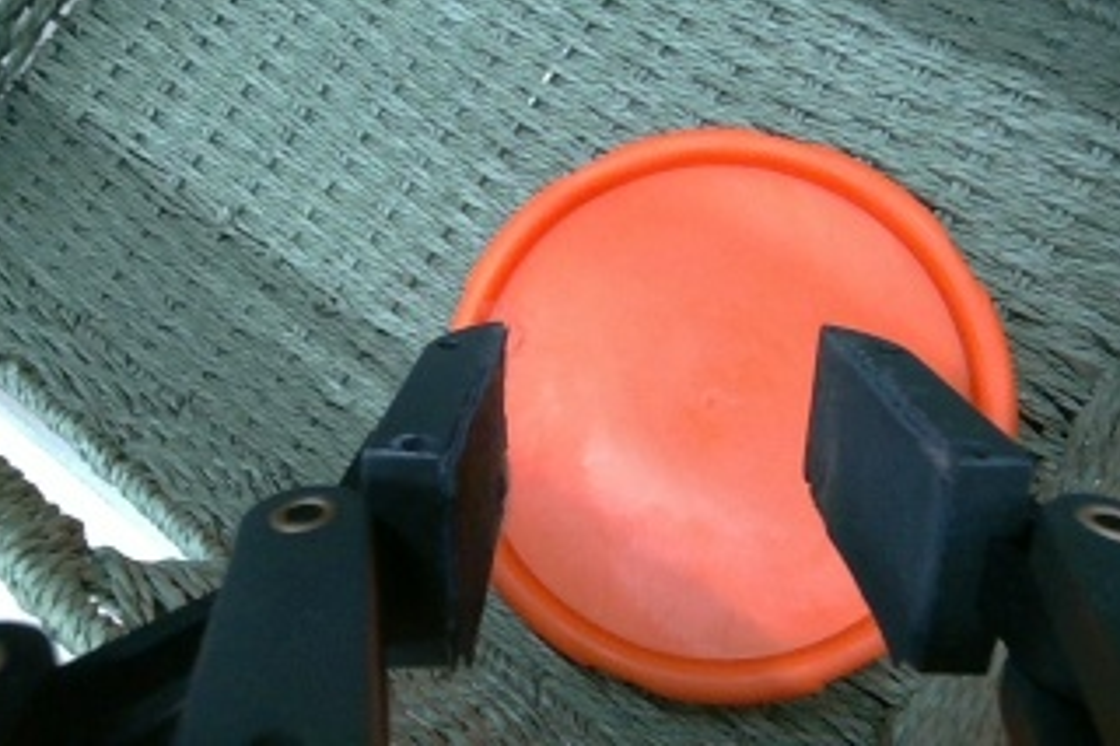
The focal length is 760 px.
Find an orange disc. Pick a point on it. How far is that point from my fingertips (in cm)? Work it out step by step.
Where the fingertips would meet: at (643, 370), depth ≈ 11.2 cm
Orange disc: at (729, 415), depth ≈ 20.3 cm
Forward = object depth - fingertip depth = 20.3 - 11.2 = 9.1 cm
Right of the fingertips ≈ 3.0 cm
Down from the fingertips ≈ 1.7 cm
Total distance = √(forward² + right² + down²) = √(9.1² + 3.0² + 1.7²) = 9.7 cm
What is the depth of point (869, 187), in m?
0.201
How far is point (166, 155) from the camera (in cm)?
27.8
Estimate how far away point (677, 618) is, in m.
0.195
